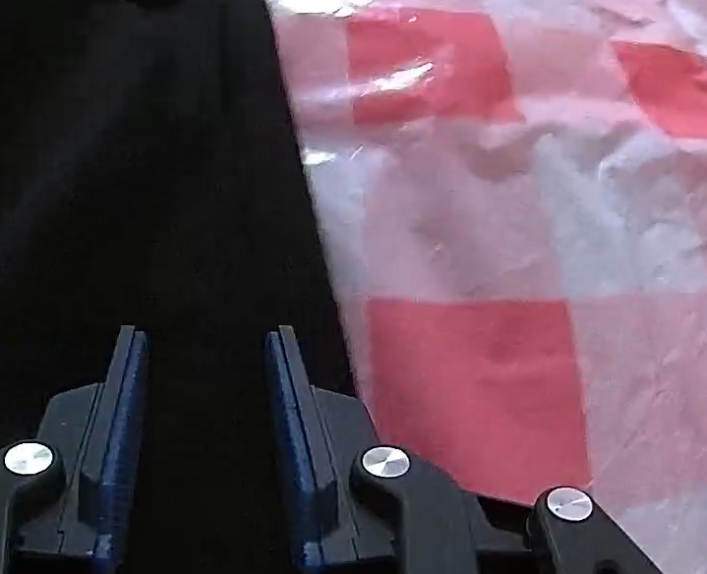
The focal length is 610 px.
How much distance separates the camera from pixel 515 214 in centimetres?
17.1

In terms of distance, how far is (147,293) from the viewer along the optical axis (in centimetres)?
13.8

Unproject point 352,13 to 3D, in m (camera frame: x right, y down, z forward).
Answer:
(0.003, -0.098, 0.204)

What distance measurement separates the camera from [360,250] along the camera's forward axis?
0.162 metres

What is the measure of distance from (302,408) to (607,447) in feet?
0.295

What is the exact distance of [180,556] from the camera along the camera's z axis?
11.6cm

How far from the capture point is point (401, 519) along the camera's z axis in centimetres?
7.5

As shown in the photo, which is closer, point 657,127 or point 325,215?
point 325,215

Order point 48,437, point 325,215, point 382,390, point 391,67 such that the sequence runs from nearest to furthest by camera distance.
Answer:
1. point 48,437
2. point 382,390
3. point 325,215
4. point 391,67

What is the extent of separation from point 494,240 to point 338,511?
0.343ft

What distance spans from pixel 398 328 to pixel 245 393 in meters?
0.043

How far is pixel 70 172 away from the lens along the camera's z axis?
14.4cm

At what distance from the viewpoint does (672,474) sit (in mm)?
141

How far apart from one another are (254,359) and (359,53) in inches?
4.48

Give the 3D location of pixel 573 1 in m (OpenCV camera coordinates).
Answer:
(0.100, -0.114, 0.226)

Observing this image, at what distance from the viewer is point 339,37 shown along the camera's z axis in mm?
197

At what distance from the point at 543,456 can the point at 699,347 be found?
62 millimetres

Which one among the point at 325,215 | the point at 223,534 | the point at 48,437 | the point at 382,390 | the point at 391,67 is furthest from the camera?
the point at 391,67

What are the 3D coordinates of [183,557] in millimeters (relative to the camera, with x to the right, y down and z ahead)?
(-32, 58, 116)

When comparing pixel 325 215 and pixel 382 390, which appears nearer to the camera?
pixel 382 390

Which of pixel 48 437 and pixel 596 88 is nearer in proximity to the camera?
pixel 48 437

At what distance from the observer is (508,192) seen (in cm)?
17.4

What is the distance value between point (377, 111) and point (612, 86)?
94mm
